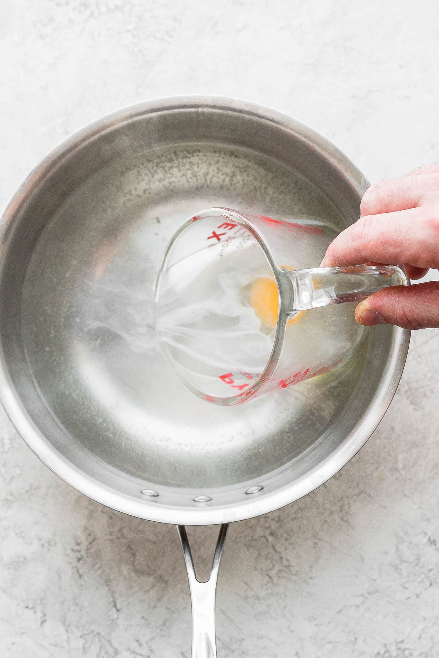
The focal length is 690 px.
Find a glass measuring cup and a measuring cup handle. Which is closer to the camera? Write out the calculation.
Glass measuring cup: at (258, 302), depth ≈ 34.1 cm
Measuring cup handle: at (340, 285), depth ≈ 27.6 cm
Depths: 27.6 < 34.1
Closer to the camera: measuring cup handle
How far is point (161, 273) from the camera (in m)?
0.350
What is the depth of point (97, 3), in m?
0.355
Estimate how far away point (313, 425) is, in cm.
33.0
